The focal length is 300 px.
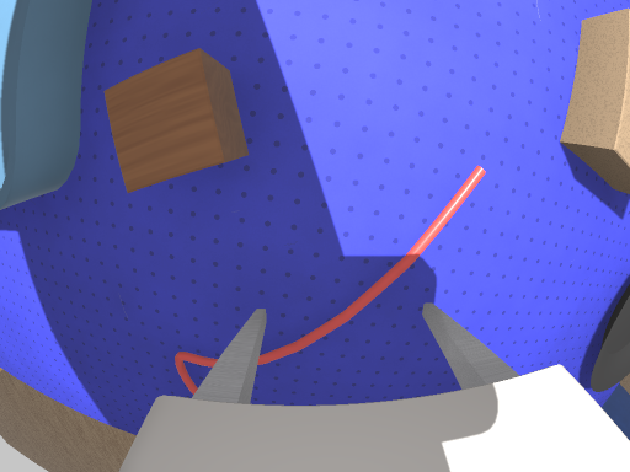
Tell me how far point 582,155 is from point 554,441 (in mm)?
159

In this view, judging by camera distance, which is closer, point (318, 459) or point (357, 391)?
point (318, 459)

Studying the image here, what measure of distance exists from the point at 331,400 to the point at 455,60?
0.689 ft

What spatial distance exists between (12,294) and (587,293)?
461mm

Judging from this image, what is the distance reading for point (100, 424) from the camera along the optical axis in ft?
4.573

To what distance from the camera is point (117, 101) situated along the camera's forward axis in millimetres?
80

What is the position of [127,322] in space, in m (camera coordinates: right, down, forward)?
(-0.119, 0.055, 0.157)

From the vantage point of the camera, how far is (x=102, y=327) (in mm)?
159

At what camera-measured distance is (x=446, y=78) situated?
11.5cm

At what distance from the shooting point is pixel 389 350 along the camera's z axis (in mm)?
164

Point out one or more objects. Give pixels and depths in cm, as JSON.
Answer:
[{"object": "box", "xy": [602, 98], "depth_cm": 9.0}, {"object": "block", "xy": [175, 119], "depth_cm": 8.4}]

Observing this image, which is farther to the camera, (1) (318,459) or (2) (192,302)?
(2) (192,302)

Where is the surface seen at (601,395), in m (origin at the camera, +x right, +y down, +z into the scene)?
(0.369, 0.206, 0.216)

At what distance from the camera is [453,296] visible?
153 millimetres

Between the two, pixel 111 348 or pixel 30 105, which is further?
pixel 111 348

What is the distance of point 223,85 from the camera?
100mm

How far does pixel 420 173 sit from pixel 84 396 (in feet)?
1.051

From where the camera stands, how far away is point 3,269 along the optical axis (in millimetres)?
146
